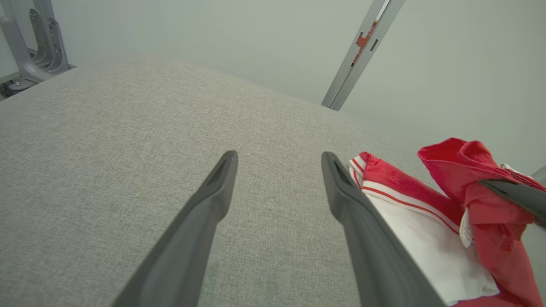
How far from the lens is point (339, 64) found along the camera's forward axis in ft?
2.213

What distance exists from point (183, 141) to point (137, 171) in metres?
0.059

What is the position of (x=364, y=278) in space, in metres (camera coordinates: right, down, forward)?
(0.027, 0.039, 0.060)

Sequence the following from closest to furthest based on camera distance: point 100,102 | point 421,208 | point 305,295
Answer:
point 305,295, point 421,208, point 100,102

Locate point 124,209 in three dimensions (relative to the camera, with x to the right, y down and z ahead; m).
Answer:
(-0.124, 0.053, 0.170)

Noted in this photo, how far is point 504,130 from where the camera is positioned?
2.457ft

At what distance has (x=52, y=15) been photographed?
65.1 cm

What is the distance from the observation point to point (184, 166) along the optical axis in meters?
0.217

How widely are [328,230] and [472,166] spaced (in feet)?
0.478

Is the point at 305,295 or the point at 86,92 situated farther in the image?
the point at 86,92

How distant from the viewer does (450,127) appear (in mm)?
765

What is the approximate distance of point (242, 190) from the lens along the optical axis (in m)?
0.215

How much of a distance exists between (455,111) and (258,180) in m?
0.853

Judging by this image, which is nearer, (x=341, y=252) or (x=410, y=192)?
(x=341, y=252)

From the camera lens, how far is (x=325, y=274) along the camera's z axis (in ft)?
0.594

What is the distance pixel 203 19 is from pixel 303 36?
0.313 m

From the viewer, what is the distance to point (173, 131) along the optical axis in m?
0.247

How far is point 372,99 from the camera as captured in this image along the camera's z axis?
734 mm

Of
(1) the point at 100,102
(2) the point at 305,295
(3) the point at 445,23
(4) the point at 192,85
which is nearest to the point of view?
(2) the point at 305,295

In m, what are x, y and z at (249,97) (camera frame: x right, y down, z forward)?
(-0.041, -0.089, 0.369)

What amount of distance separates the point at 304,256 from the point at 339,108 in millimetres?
665

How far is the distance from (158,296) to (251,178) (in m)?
0.180
